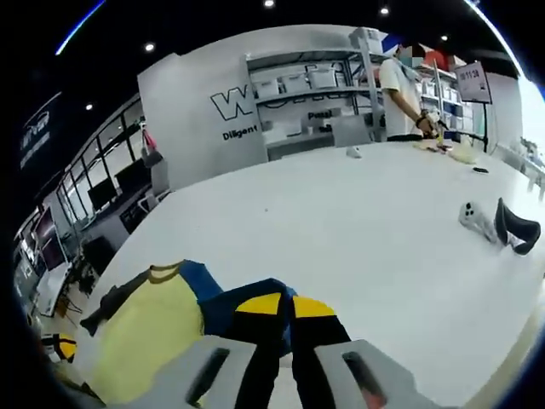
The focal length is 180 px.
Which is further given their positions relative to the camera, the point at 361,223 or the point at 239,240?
the point at 239,240

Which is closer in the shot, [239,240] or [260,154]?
[239,240]

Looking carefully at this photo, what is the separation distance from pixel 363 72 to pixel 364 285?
2.98 meters

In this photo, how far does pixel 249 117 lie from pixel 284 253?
2.51 metres

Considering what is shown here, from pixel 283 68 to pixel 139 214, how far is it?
2.84 m

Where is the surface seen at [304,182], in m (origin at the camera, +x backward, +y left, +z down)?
(-0.661, -0.083, -0.111)

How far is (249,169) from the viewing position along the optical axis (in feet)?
3.32

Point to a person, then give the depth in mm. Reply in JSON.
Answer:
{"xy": [400, 81], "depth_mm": 821}

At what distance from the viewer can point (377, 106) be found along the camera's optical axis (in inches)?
69.26

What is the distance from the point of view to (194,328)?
0.23 meters

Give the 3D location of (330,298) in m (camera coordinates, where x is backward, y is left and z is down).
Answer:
(-0.251, -0.076, 0.135)

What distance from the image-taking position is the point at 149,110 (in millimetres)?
1880

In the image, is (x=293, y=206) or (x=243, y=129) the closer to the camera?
(x=293, y=206)

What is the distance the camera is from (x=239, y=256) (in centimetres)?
38.4

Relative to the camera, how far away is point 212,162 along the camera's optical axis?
2.55 metres

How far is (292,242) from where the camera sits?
0.39 metres

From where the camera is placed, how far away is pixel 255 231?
459 millimetres

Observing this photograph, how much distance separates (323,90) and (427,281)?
212.3cm
